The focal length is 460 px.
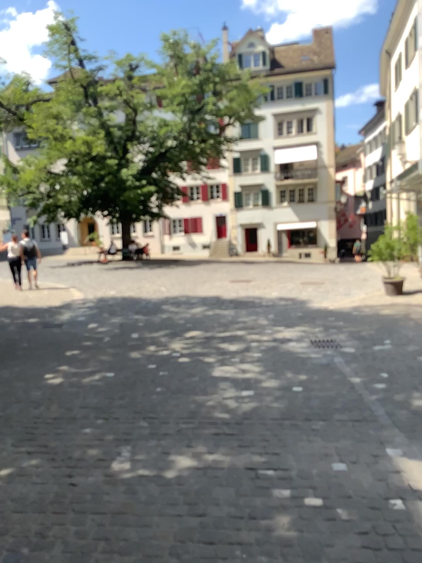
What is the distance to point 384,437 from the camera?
3295mm

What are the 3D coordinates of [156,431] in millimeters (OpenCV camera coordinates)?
(-422, 1143, 3516)

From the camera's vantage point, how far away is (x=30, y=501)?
2586 millimetres

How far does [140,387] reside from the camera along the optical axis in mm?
4555

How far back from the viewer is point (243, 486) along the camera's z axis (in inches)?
106

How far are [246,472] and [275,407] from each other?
1183 millimetres

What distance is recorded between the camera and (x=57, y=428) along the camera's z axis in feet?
11.8

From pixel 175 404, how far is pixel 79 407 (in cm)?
84

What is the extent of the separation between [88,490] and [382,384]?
2925 millimetres

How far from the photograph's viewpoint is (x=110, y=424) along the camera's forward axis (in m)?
3.66

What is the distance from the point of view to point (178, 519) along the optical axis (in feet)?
7.81

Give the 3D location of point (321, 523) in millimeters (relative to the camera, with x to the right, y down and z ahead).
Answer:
(544, 1216, 2322)

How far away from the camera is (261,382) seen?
4648 mm

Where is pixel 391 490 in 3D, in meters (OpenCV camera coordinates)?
(1.01, 1.18, 2.61)

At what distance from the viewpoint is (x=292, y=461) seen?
298cm
